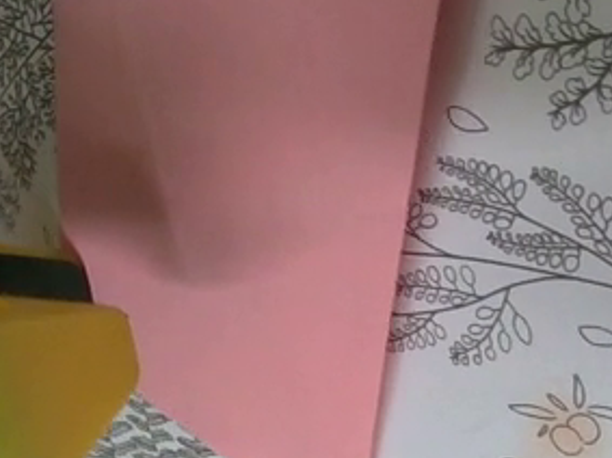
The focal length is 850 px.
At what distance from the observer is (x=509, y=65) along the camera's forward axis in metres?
0.118

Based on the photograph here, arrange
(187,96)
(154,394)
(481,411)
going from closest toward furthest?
(481,411), (187,96), (154,394)

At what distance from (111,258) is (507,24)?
112mm

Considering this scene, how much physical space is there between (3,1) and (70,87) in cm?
3.0

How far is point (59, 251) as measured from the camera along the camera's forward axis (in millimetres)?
208

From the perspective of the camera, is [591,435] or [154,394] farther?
[154,394]

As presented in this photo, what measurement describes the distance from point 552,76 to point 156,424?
128mm

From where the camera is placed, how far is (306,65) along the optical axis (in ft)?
0.465

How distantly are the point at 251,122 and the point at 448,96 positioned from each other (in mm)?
42

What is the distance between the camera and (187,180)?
0.170m

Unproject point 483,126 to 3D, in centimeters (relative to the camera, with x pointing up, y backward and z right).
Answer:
(1.5, -12.3, 2.6)

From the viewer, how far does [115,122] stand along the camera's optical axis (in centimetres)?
18.1

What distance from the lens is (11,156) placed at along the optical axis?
0.212 meters

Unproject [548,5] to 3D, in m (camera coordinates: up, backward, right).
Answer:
(0.031, -0.112, 0.033)

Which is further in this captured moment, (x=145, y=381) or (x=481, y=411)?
(x=145, y=381)

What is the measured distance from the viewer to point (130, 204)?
185 millimetres

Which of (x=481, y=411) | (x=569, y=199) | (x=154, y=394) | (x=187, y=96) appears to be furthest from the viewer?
(x=154, y=394)

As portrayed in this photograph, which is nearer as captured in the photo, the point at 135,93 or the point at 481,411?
the point at 481,411

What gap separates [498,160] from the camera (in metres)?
0.123

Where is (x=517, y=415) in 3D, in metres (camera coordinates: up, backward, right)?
(-0.029, -0.133, 0.033)

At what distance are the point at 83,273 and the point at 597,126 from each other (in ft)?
0.427

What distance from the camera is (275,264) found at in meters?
0.159

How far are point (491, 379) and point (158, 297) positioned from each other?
0.081 m
